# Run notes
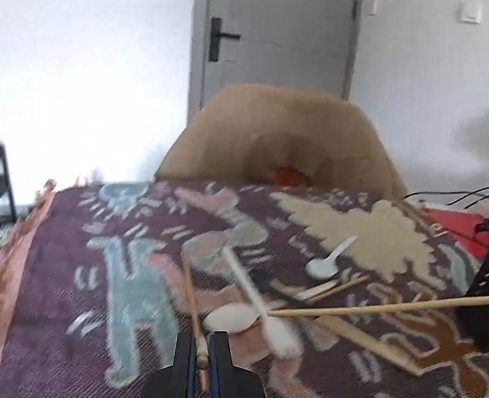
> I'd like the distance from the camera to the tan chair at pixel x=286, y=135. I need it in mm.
About 801 mm.
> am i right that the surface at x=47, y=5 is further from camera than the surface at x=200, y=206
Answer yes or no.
Yes.
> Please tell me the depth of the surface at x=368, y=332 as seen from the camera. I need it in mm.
About 321 mm.
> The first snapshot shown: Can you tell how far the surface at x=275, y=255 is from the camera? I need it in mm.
About 427 mm.
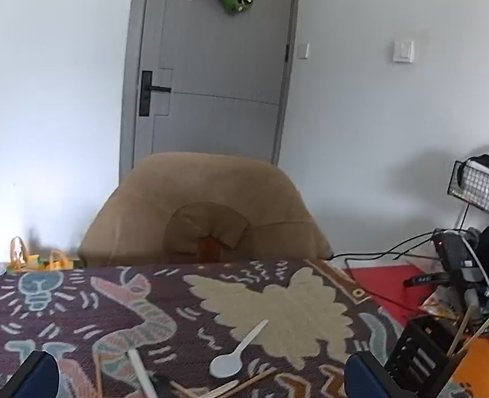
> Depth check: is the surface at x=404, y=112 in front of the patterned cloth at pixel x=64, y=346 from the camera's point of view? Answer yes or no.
No.
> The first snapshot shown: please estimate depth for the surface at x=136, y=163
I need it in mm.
About 1790 mm.
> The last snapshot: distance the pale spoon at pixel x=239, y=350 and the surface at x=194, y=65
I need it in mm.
About 1536 mm.
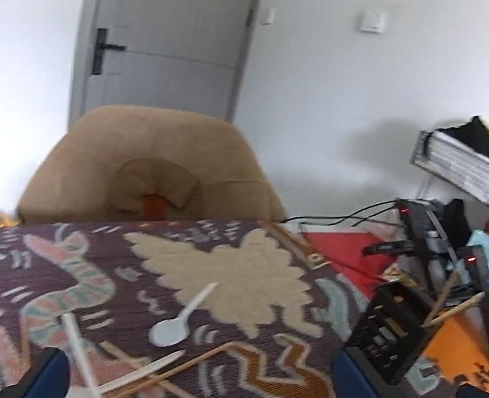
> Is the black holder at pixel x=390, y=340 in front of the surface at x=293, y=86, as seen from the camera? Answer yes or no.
Yes.
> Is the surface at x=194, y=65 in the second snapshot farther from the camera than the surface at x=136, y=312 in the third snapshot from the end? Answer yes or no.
Yes.
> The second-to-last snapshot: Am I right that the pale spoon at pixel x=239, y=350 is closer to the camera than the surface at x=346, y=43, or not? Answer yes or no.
Yes.
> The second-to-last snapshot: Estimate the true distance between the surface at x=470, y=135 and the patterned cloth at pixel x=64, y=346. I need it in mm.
About 1113 mm.
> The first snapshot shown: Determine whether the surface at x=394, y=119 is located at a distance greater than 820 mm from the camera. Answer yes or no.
Yes.
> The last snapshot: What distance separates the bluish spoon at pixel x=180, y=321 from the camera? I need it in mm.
About 357 mm.
